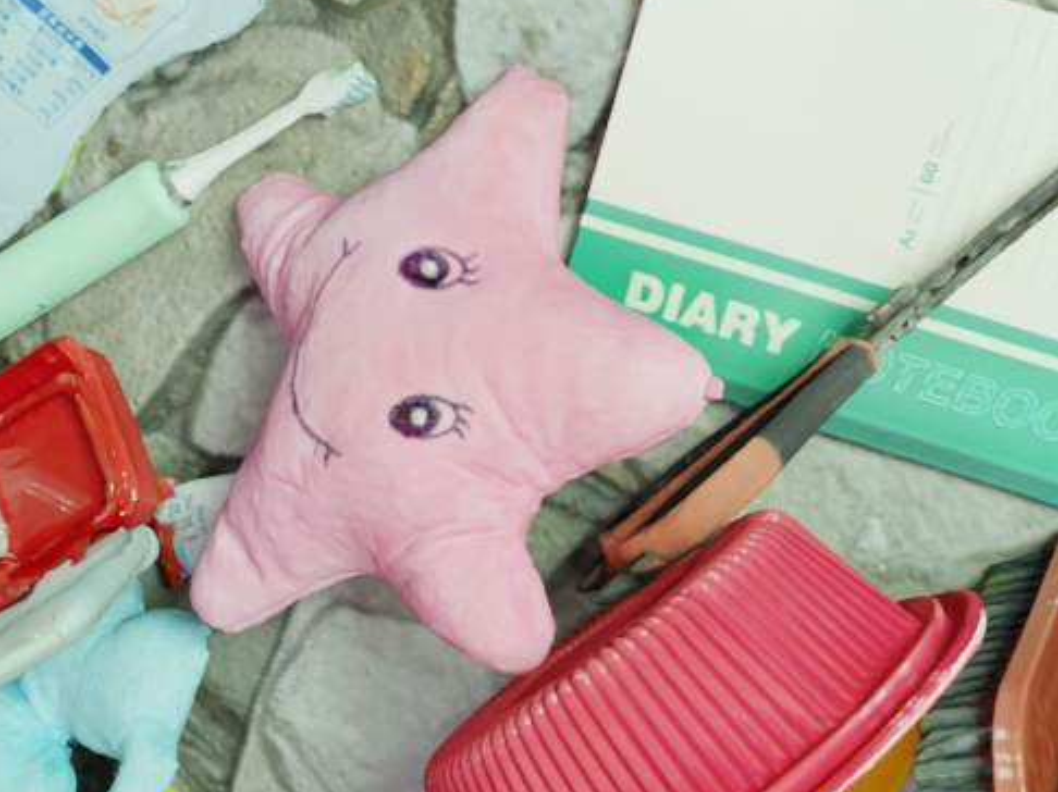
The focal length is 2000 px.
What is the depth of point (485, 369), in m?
0.585
